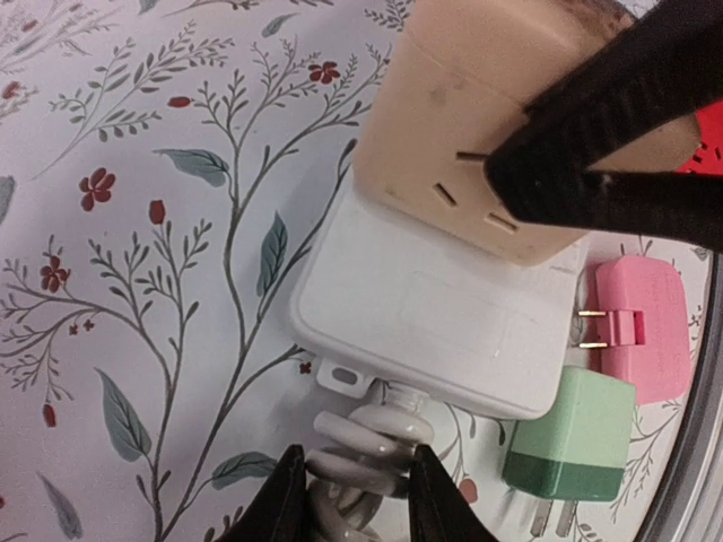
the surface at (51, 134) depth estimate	12 cm.
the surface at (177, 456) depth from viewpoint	10 cm.
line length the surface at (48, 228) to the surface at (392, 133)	13 cm.
